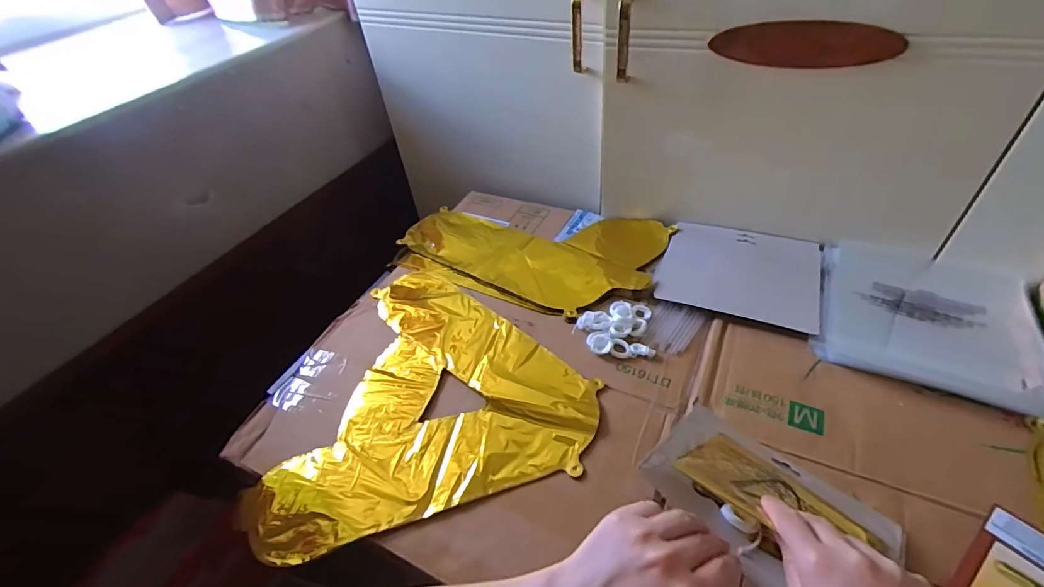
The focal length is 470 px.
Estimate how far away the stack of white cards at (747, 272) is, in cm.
65.2
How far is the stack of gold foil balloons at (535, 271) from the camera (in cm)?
73.9
